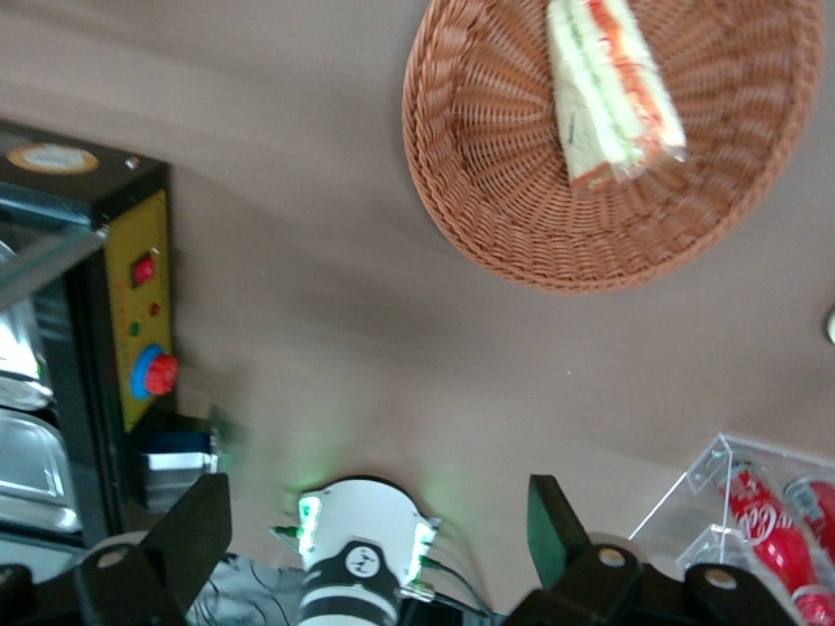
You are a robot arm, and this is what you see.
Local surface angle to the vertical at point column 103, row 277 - 11 degrees
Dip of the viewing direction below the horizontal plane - 58 degrees
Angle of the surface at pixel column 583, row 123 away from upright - 11 degrees
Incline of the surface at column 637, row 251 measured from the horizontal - 59 degrees
